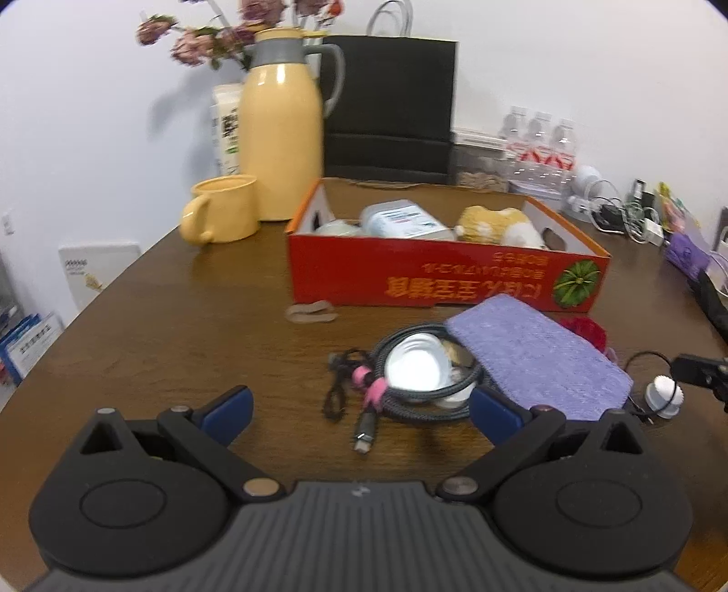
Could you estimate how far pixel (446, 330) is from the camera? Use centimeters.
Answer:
Close to 23.5 cm.
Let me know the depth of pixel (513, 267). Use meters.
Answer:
The depth is 0.292 m.
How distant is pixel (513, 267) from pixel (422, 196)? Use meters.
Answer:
They're about 0.232 m apart.
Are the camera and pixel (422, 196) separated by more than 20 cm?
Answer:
Yes.
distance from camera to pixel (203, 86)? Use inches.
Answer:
Estimated at 24.0 in.
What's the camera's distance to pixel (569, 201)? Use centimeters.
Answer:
Somewhere near 68.2 cm.
